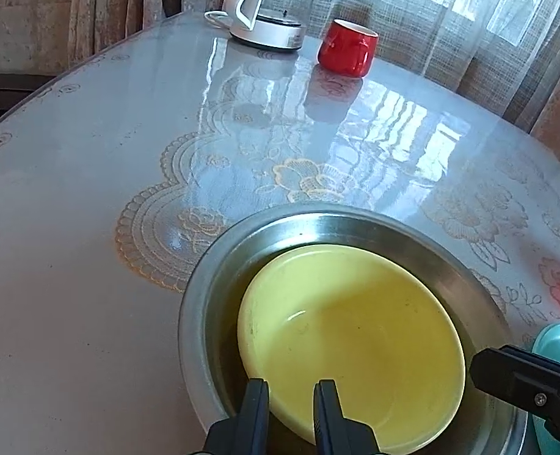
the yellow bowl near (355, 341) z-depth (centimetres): 21
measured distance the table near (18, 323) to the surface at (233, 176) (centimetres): 20
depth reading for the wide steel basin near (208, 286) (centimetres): 16
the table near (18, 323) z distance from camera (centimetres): 17
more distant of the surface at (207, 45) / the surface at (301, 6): surface at (301, 6)
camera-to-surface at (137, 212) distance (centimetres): 25
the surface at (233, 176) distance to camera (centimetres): 31
